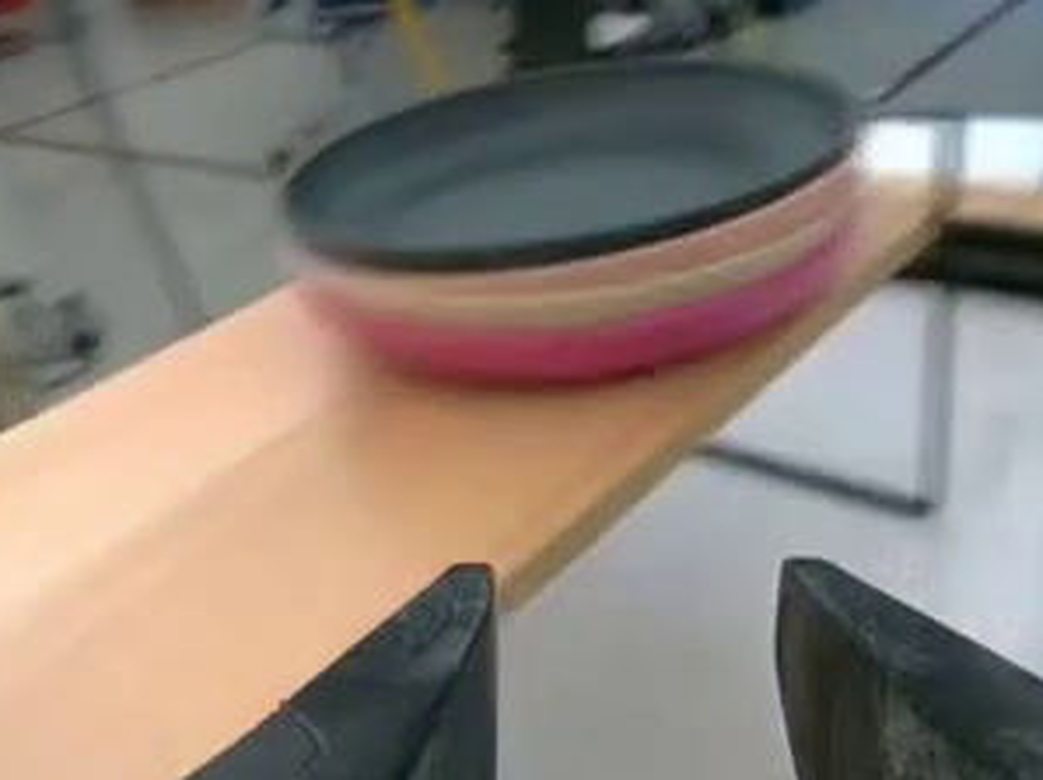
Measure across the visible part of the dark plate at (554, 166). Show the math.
True size ≈ 18.8 cm
Opposite edges: (288, 212), (851, 118)
Apparent size = √((851 − 288)² + (212 − 118)²) = 571 px
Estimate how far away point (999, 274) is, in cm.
67.6
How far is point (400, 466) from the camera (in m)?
0.327
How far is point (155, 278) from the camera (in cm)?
300.2
